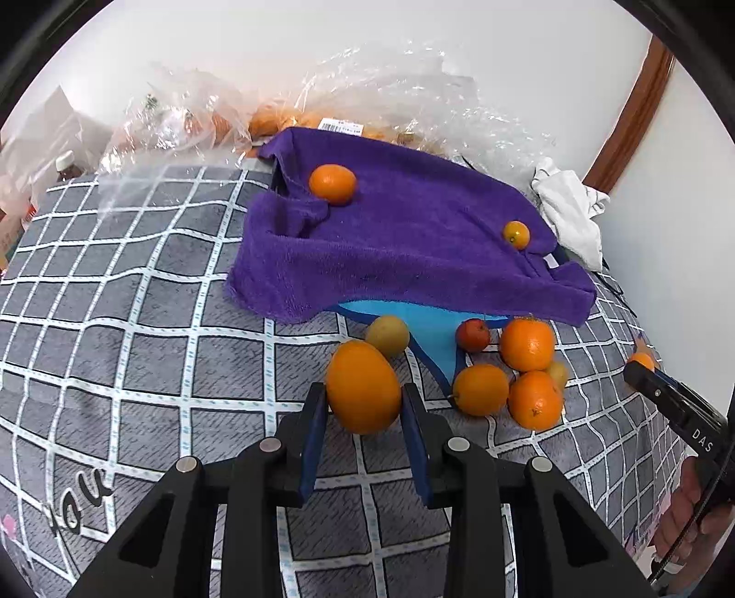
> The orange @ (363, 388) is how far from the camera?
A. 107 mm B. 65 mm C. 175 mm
A.
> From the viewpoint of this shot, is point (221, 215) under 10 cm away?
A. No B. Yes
A.
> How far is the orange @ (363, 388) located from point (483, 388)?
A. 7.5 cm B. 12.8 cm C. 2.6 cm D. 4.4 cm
A.
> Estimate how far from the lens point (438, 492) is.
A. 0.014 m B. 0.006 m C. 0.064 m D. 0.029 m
C.
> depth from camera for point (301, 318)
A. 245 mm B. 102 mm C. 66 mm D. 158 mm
D.
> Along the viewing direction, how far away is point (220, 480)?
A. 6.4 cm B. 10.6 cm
A.
